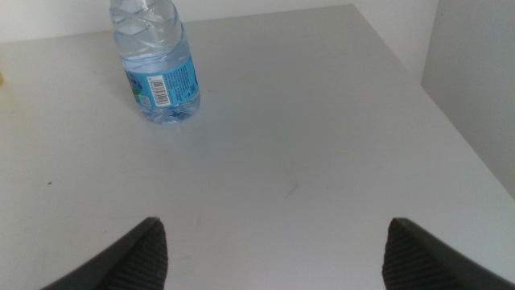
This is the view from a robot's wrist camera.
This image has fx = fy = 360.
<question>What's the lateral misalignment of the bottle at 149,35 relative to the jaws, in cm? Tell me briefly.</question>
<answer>The side-to-side move that centers the gripper on the bottle at 149,35 is 10.4 cm left.</answer>
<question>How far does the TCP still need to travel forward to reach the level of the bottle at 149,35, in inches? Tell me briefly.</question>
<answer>Looking down the gripper's axis, the fingertips are behind the bottle at 149,35 by 9.4 in.</answer>
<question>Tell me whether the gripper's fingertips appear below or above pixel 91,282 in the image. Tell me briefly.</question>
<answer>The gripper's fingertips appear above pixel 91,282 in the image.</answer>
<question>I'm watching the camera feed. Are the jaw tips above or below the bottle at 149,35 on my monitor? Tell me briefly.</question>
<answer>The jaw tips appear below the bottle at 149,35 in the photo.</answer>
